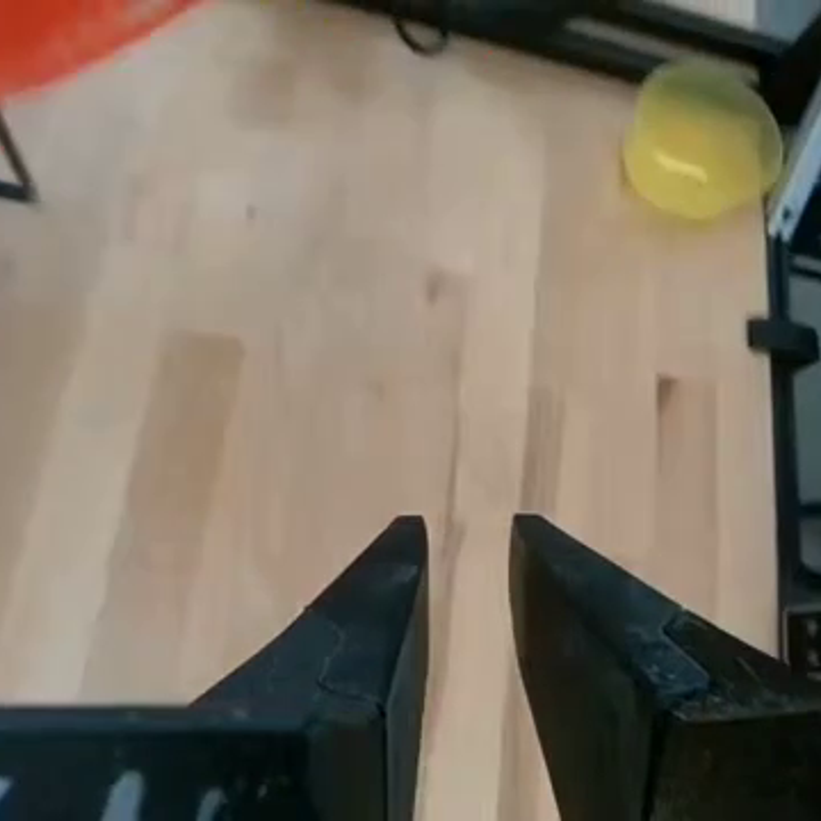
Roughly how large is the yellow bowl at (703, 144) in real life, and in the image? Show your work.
True size ≈ 11.9 cm
Edge pixels: (633, 121), (780, 164)
Size in the image = √((780 − 633)² + (164 − 121)²) = 153 px
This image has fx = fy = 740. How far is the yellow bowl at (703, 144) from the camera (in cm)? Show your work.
Depth = focal length × true size ÷ size in the image = 740 × 11.9 ÷ 153 = 57.6 cm
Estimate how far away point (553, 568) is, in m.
0.086
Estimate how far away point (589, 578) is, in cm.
8.2
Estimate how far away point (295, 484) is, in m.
0.443
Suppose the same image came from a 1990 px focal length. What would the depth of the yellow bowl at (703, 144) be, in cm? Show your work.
Depth = focal length × true size ÷ size in the image = 1990 × 11.9 ÷ 153 = 154.8 cm
